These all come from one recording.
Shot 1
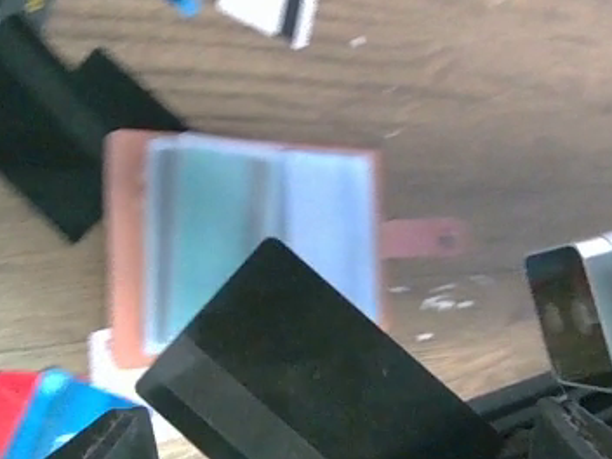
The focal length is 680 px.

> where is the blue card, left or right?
left
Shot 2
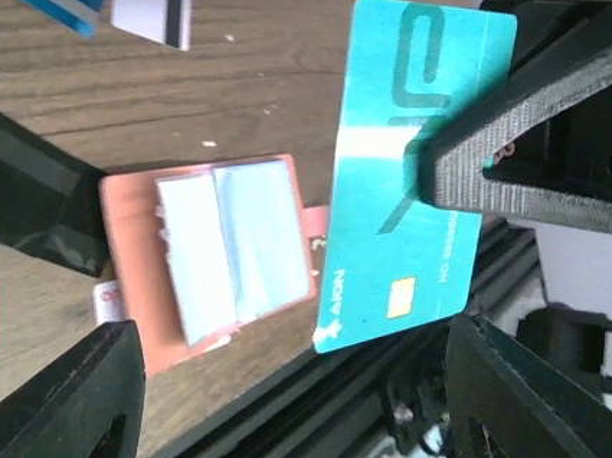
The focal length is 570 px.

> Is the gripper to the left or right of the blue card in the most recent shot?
left
